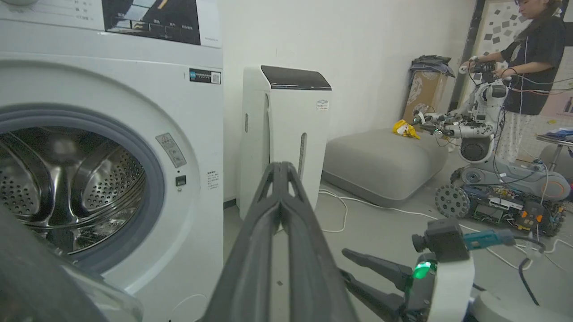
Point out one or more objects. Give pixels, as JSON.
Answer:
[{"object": "person", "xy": [532, 67]}]

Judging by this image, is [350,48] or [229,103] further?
[350,48]

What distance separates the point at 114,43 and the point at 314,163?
2.687ft

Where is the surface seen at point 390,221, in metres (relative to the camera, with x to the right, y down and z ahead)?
(0.590, 0.364, 1.198)

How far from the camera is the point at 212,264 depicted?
0.59 meters

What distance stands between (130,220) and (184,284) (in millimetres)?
224

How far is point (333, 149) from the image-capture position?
140.4 centimetres

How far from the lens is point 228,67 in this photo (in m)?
0.95

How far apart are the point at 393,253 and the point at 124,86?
3.729 ft

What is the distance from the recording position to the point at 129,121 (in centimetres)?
38.2

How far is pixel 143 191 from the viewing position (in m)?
0.47

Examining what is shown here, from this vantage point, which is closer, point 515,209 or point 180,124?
point 180,124

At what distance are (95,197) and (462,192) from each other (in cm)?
157.7

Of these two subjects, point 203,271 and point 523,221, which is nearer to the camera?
point 203,271

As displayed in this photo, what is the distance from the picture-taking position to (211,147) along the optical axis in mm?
484

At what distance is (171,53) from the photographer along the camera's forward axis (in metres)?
0.38

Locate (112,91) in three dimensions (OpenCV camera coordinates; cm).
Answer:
(-28.6, -10.8, 35.5)

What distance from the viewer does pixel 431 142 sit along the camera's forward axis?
1494mm
